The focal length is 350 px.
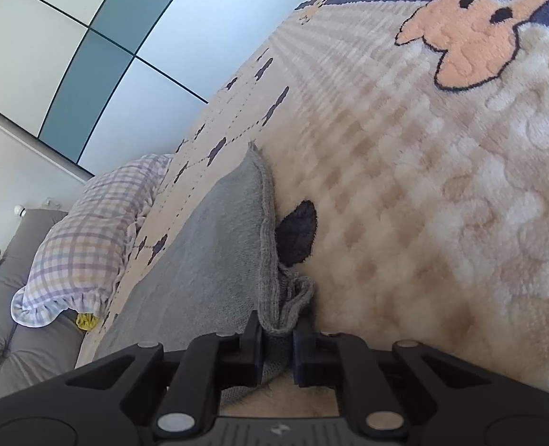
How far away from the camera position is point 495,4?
127 mm

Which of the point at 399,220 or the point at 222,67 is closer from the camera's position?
the point at 399,220

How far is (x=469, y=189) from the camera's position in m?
0.10

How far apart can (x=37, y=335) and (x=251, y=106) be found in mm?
859

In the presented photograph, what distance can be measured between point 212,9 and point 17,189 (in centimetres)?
126.8

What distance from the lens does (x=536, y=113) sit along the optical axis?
90 mm

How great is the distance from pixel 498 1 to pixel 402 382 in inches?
7.08

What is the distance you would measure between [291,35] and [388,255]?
682 millimetres

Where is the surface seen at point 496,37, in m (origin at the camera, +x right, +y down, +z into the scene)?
(0.099, -0.085, 0.120)

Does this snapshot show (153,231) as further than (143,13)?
No

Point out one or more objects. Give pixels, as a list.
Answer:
- garment (214, 254)

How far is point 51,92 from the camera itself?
1519 millimetres

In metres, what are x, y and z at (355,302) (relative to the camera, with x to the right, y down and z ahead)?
(0.029, 0.029, 0.125)

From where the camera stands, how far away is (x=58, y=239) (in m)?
0.86

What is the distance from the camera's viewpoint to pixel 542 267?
70 millimetres

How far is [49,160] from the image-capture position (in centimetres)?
169.9

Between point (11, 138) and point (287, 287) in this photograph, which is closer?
point (287, 287)

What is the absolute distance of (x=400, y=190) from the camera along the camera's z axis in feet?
0.44
